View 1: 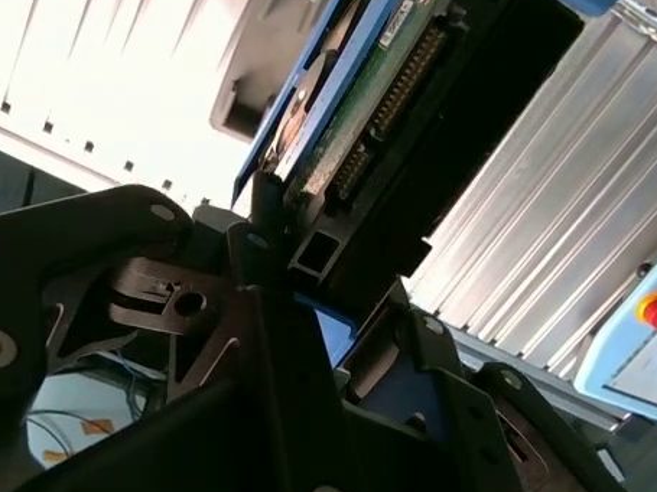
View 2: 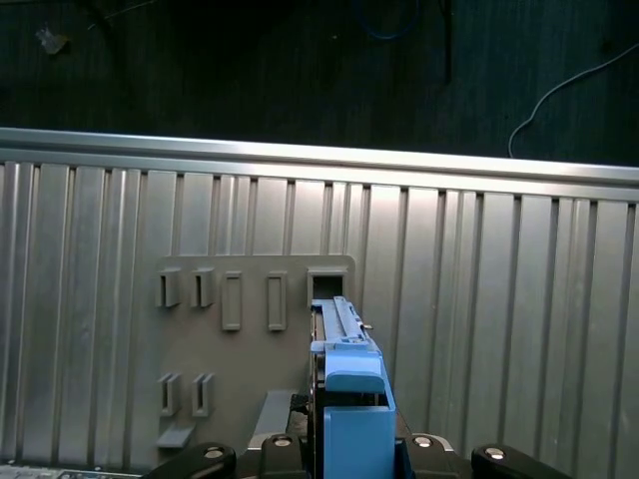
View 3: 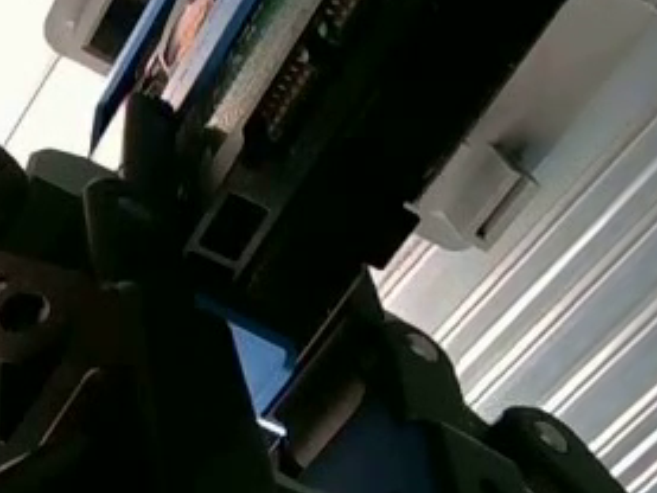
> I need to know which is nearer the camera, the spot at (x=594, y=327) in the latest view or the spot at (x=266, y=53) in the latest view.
The spot at (x=266, y=53) in the latest view.
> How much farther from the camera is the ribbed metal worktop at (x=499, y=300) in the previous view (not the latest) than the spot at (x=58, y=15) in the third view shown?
0.072 metres.
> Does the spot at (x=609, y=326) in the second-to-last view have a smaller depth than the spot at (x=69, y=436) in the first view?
Yes.
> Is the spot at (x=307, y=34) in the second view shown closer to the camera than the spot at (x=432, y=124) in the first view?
No.
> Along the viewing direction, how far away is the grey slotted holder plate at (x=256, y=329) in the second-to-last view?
0.411 metres.
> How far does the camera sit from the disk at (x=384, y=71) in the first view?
0.120 metres.
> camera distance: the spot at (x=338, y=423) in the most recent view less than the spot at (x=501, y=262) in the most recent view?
Yes.
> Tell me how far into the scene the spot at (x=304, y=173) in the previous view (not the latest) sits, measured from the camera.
0.415 metres.
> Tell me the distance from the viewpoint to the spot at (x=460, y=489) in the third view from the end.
0.082 metres.
